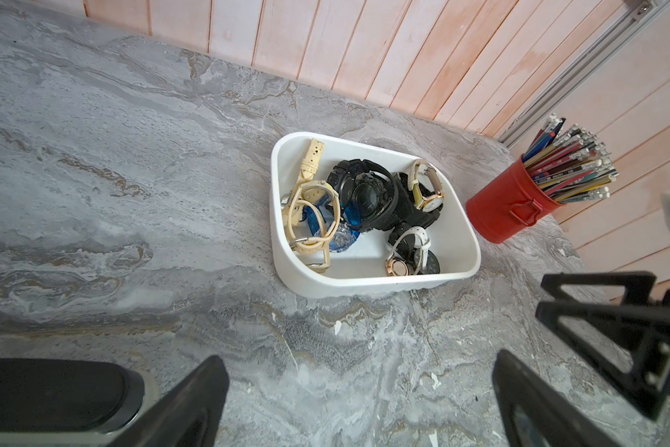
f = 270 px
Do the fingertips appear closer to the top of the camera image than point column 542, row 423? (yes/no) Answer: Yes.
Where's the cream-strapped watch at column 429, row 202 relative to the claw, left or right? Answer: Right, as far as I can tell.
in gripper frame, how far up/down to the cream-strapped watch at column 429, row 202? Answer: It's 5.1 centimeters down in the gripper's frame.
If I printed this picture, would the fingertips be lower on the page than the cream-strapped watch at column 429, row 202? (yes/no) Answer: Yes.
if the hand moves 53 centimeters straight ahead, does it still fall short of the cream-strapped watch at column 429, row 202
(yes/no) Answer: no
